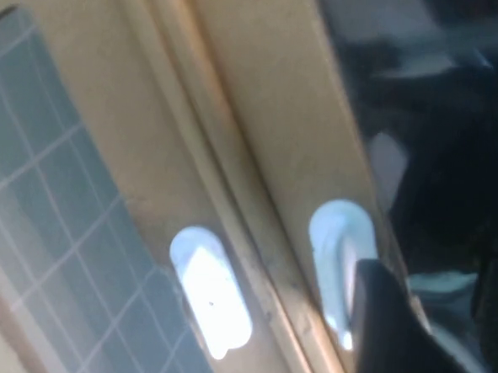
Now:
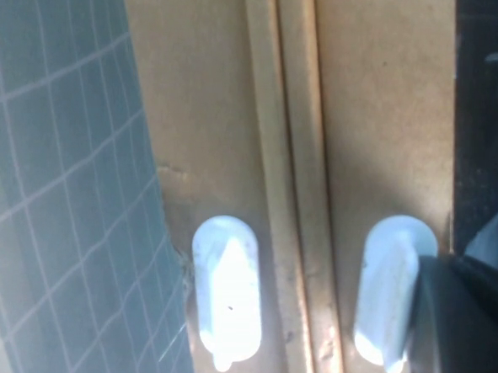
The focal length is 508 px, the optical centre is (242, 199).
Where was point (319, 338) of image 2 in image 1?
[294, 314]
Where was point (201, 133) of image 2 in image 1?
[150, 168]
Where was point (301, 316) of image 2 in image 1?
[271, 296]
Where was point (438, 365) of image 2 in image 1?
on the gripper
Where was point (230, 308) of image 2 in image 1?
[211, 303]
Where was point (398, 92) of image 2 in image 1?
[283, 100]
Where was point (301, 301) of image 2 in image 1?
[267, 284]
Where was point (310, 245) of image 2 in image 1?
[259, 237]
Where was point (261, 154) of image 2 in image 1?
[199, 174]
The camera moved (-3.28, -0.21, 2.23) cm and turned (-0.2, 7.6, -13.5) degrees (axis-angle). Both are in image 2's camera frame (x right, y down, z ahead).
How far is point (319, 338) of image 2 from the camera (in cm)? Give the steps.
Same point in image 1: (294, 314)
Lens distortion: small
With the camera's turn undone = (294, 314) rotated by (0.2, -7.6, 13.5) degrees = (199, 313)
Disparity in x = 199 - 319 = -120 px
Pixels from centre = 199 - 242 = -43 px
Depth = (focal length * move right - pixels from centre * move ahead) / disparity = (508 * (-3.28) - (-43) * 2.23) / (-120) = (-1666.24 - (-95.89)) / (-120) = -1570.35 / (-120) = 13.1 cm
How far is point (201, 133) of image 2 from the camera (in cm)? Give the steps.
Same point in image 1: (150, 168)
Lens distortion: small
With the camera's turn undone = (150, 168) rotated by (0.2, -7.6, 13.5) degrees = (89, 136)
Disparity in x = 89 - 201 = -112 px
Pixels from centre = 89 - 242 = -153 px
Depth = (focal length * move right - pixels from centre * move ahead) / disparity = (508 * (-3.28) - (-153) * 2.23) / (-112) = (-1666.24 - (-341.19)) / (-112) = -1325.05 / (-112) = 11.8 cm
